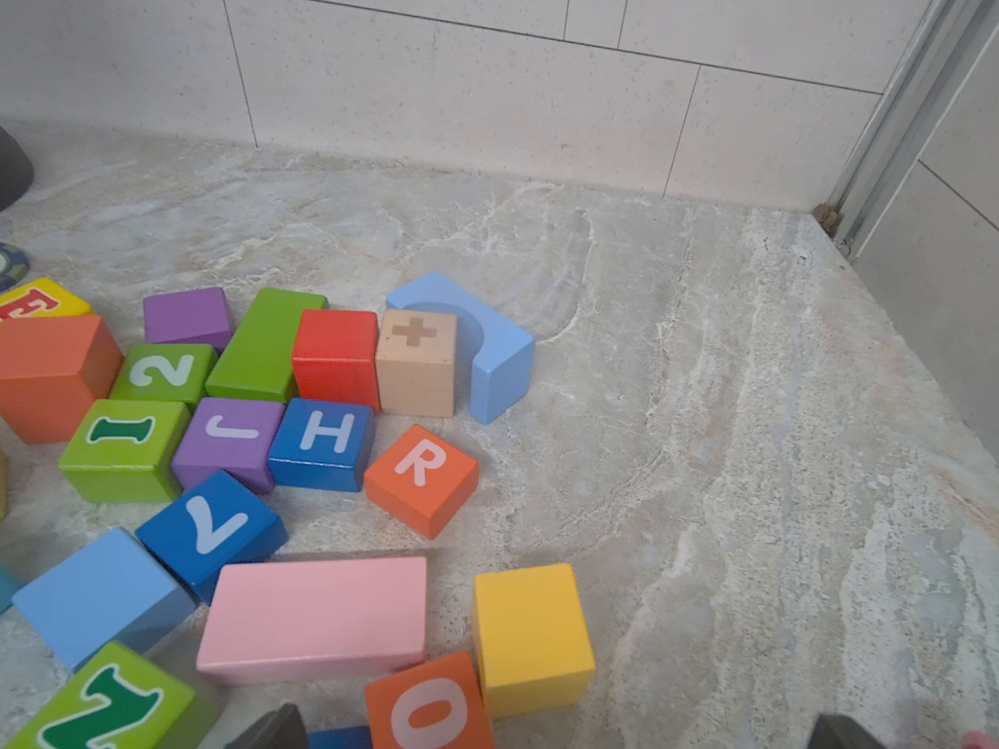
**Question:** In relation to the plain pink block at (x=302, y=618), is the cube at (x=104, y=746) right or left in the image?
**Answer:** left

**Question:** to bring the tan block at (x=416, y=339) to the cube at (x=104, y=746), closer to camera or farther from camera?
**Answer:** closer

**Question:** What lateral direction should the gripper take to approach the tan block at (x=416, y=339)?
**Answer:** left

